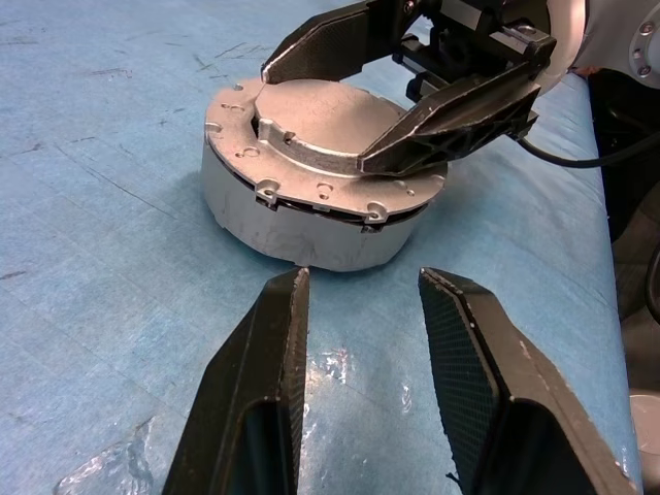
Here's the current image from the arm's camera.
What distance is point x=90, y=417 from the camera at? (Unit: metres) A rough figure will do. Return JSON.
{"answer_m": 0.10}
Given point x=168, y=341 and point x=602, y=388, return the one closer to the camera. Return JSON.
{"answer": "point x=168, y=341"}
need distance point x=602, y=388 to point x=475, y=300
(Unit: metres) A rough figure will do. Return JSON.
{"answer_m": 0.13}
